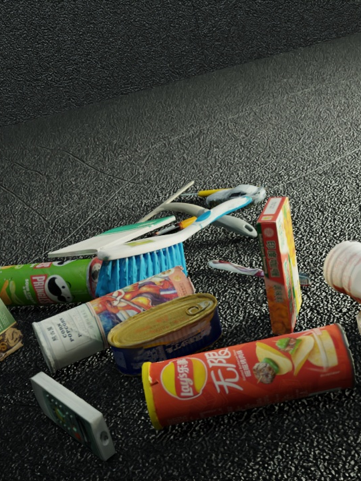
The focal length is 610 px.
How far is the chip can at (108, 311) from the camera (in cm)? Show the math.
Edge pixels: (40, 347), (194, 287)
Actual span parallel to the image plane ~ 22.4 cm
Span in the image = sqrt((194 - 40)**2 + (347 - 287)**2) = 165 px
Distance = focal length * actual span / span in the image = 610 * 22.4 / 165 = 82.8 cm
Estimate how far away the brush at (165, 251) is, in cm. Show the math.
Edge pixels: (98, 257), (253, 196)
Actual span parallel to the image plane ~ 26.1 cm
Span in the image = sqrt((253 - 98)**2 + (257 - 196)**2) = 167 px
Distance = focal length * actual span / span in the image = 610 * 26.1 / 167 = 95.3 cm
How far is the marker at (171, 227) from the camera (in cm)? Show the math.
Edge pixels: (151, 235), (196, 217)
Actual span parallel to the image plane ~ 9.0 cm
Span in the image = sqrt((196 - 151)**2 + (235 - 217)**2) = 48 px
Distance = focal length * actual span / span in the image = 610 * 9.0 / 48 = 114.4 cm
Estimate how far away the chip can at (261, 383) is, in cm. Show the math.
Edge pixels: (144, 396), (351, 353)
Actual span parallel to the image plane ~ 22.4 cm
Span in the image = sqrt((351 - 144)**2 + (396 - 353)**2) = 211 px
Distance = focal length * actual span / span in the image = 610 * 22.4 / 211 = 64.8 cm
